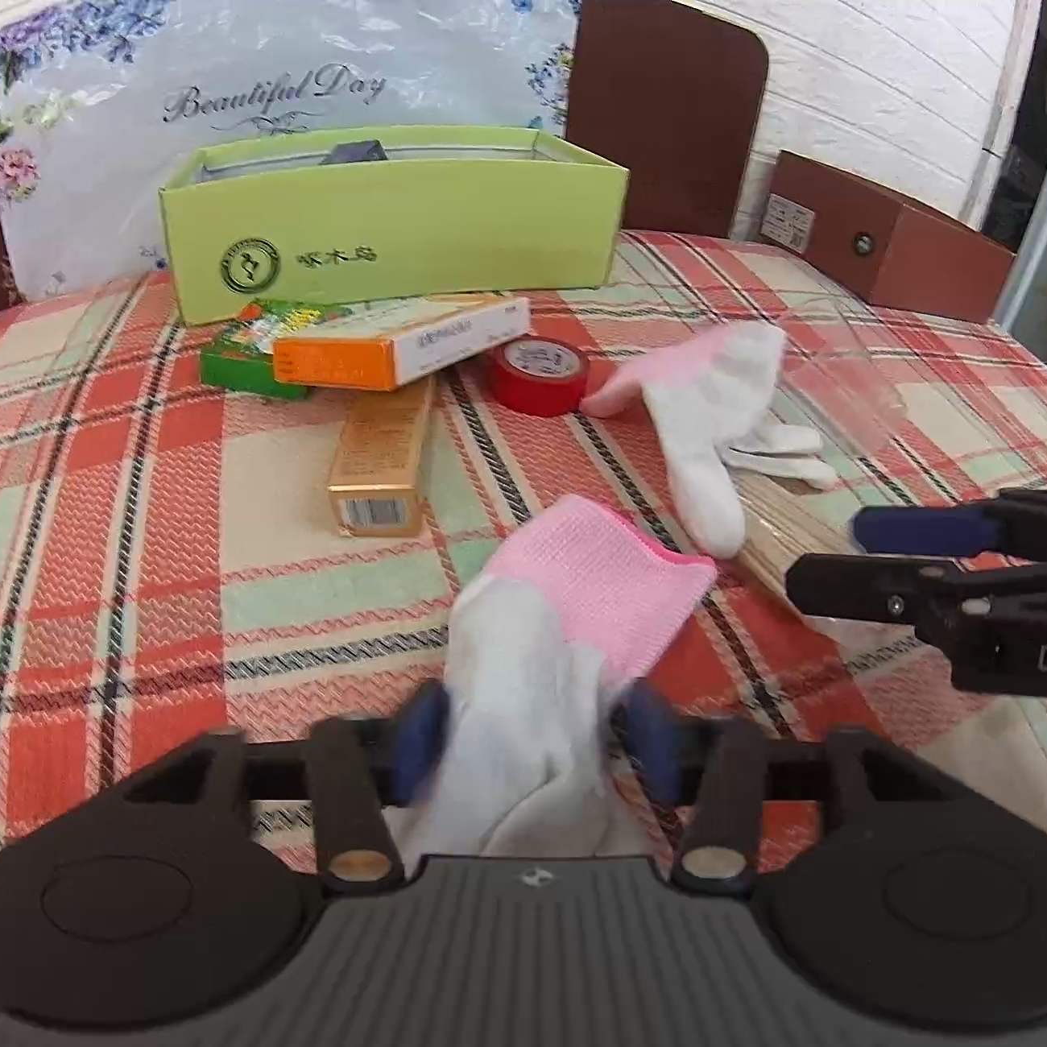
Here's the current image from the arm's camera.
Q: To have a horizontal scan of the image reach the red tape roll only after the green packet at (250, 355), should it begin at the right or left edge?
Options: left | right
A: left
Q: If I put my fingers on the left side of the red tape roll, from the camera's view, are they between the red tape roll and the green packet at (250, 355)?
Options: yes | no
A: yes
